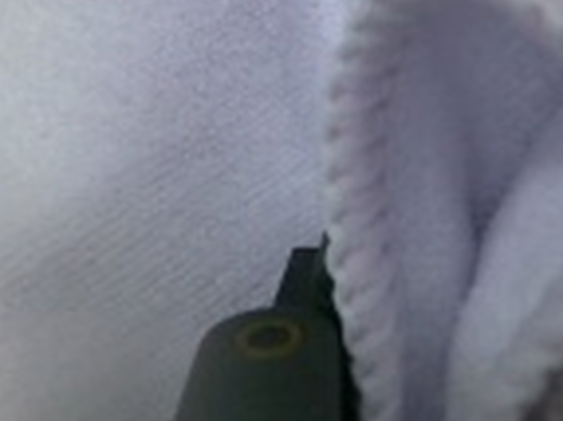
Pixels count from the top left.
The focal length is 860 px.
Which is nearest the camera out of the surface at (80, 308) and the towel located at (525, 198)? towel located at (525, 198)
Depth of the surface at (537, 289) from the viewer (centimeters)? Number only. 7.3
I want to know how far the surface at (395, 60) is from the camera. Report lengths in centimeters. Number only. 7.6
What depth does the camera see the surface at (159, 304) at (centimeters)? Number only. 13.2
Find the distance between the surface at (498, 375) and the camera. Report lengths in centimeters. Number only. 7.2
